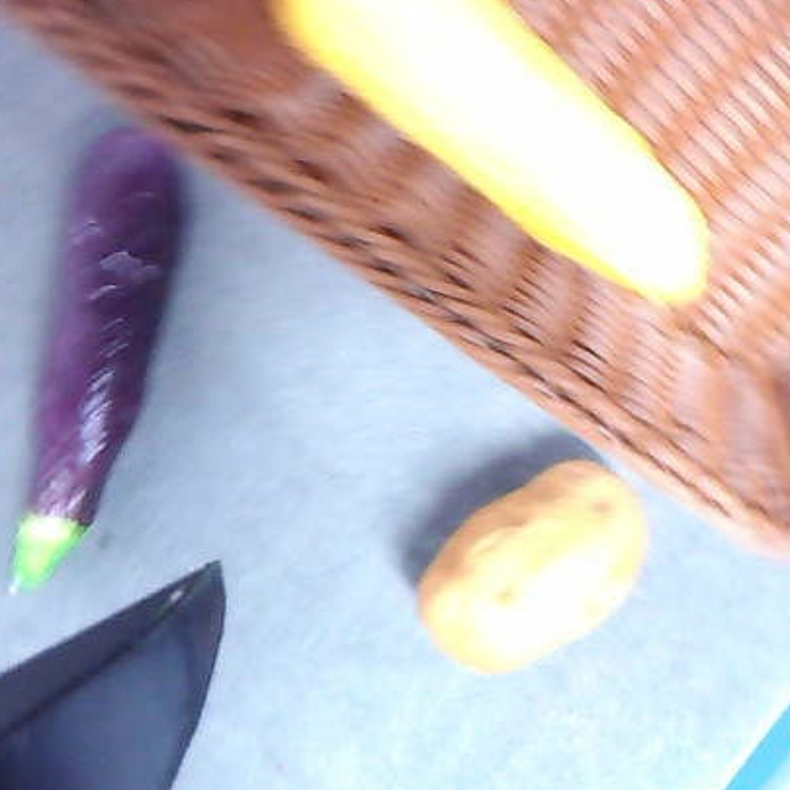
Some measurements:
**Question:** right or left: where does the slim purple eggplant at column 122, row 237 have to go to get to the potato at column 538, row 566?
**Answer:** right

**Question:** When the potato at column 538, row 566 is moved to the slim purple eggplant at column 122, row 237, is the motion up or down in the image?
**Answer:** up

